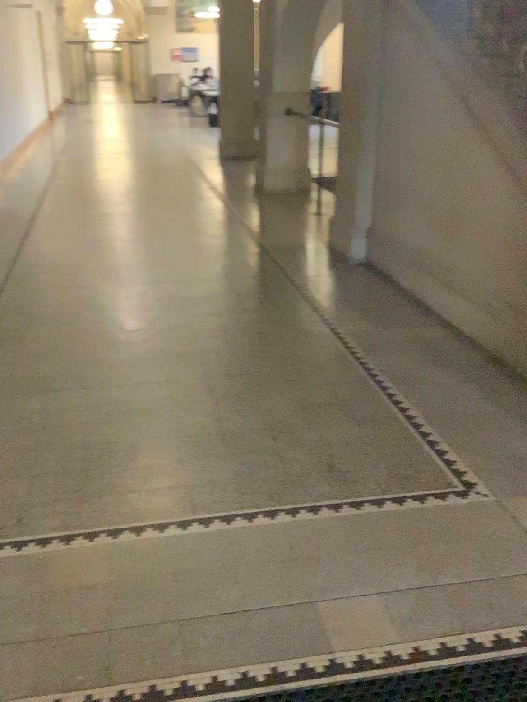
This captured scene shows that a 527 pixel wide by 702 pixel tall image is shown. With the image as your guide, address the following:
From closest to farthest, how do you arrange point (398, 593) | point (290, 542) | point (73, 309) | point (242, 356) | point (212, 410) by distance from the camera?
point (398, 593) → point (290, 542) → point (212, 410) → point (242, 356) → point (73, 309)

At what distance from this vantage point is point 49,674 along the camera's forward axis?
190 centimetres

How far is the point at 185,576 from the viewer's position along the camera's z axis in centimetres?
227

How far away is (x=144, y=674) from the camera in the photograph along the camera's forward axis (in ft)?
6.27

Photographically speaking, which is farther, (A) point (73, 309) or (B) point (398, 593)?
(A) point (73, 309)

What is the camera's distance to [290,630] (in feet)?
6.79

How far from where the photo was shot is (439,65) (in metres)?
4.31

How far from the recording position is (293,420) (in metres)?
3.26

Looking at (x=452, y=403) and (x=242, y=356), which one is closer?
(x=452, y=403)

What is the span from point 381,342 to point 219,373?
1.00 m

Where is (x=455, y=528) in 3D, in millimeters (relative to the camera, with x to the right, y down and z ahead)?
(665, 615, 2515)

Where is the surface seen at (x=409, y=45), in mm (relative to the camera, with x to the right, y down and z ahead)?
(954, -2012, 4762)

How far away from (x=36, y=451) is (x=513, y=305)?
241cm

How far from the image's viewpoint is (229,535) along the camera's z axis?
8.12 feet

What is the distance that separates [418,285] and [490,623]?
2979mm

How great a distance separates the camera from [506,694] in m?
1.87

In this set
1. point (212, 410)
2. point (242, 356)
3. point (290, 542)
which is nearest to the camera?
point (290, 542)

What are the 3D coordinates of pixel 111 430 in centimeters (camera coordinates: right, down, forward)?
(-67, 35, 316)

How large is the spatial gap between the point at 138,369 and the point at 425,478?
64.9 inches

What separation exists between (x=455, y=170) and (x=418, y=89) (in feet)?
2.54

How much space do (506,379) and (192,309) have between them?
201 centimetres

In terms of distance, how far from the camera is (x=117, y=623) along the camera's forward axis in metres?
2.08
